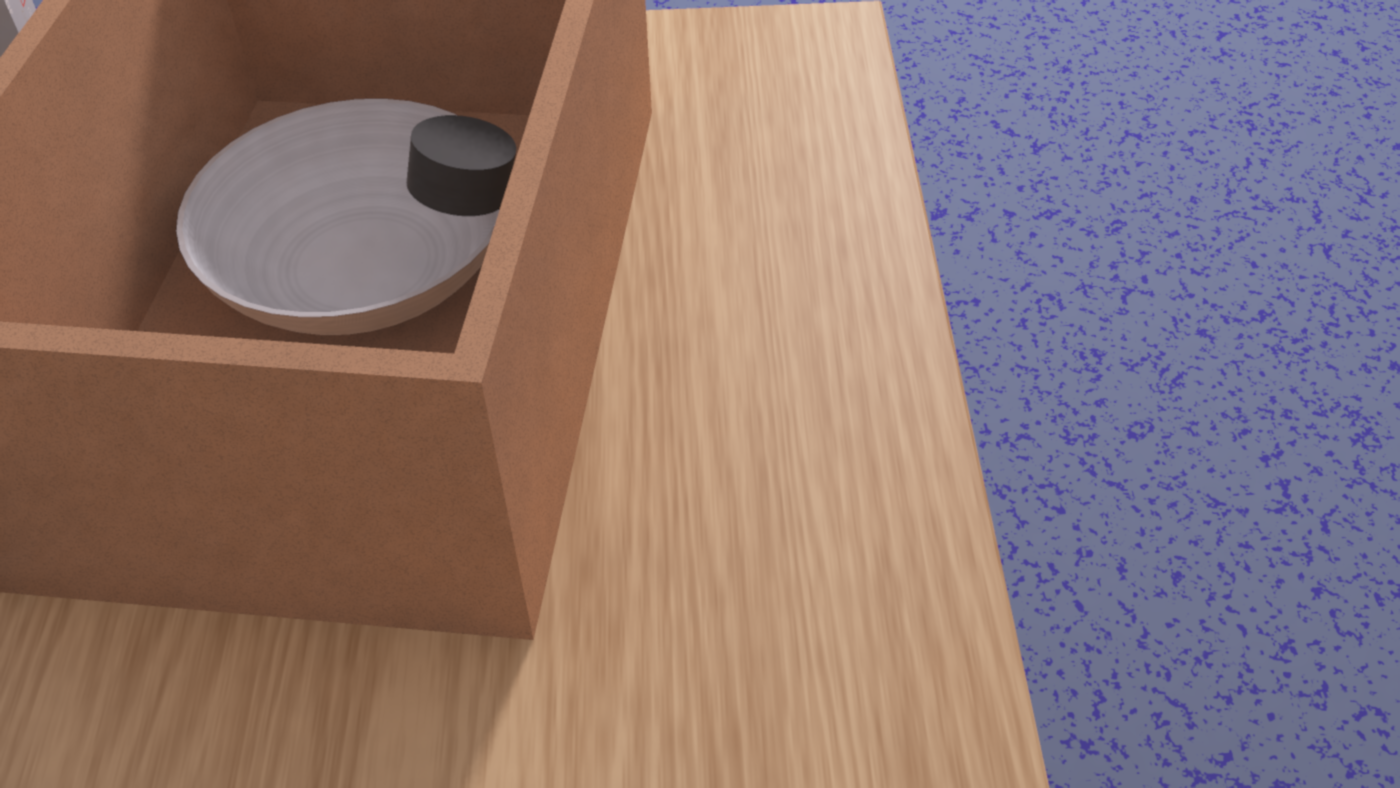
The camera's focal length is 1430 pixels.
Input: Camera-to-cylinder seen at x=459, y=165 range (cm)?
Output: 71.4 centimetres
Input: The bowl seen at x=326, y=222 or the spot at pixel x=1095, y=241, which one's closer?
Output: the bowl seen at x=326, y=222
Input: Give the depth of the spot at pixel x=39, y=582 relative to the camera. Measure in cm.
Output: 64.8 centimetres
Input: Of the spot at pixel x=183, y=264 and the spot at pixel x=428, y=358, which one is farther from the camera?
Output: the spot at pixel x=183, y=264
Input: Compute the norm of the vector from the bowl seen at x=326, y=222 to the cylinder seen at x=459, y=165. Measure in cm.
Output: 13.6 centimetres
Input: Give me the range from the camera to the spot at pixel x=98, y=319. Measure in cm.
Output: 72.4 centimetres
